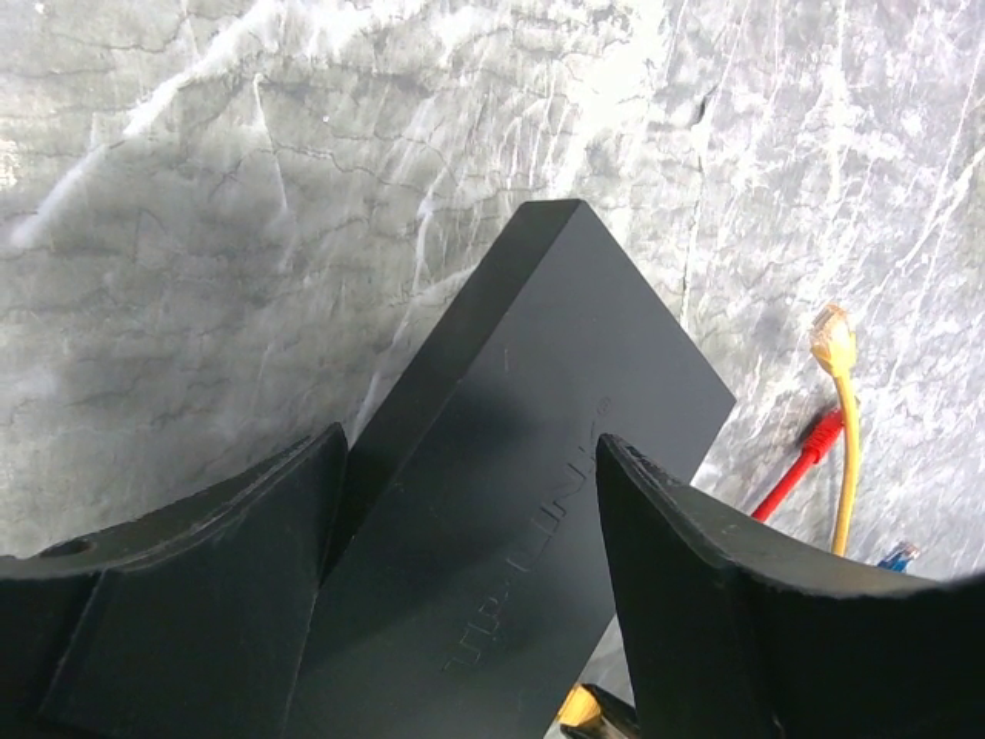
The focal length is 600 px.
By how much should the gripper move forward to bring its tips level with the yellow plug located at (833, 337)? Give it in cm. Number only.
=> 9.7
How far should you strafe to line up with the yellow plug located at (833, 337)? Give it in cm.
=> right by 15.3
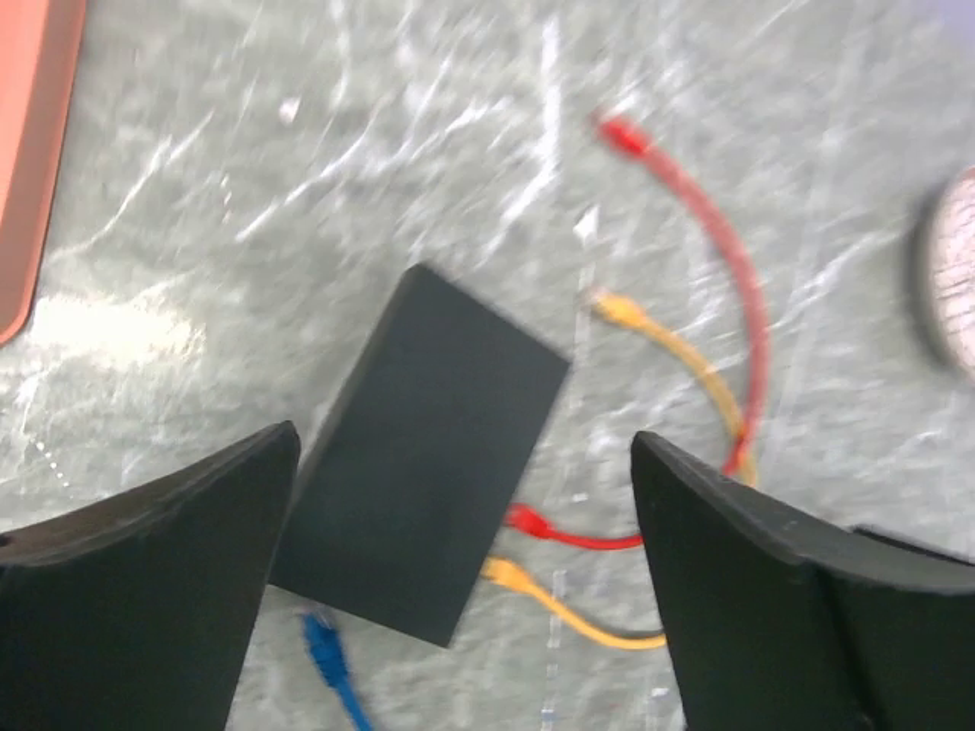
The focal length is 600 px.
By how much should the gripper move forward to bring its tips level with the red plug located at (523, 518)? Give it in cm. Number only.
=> 5.9
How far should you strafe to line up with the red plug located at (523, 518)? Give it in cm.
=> right by 2.5
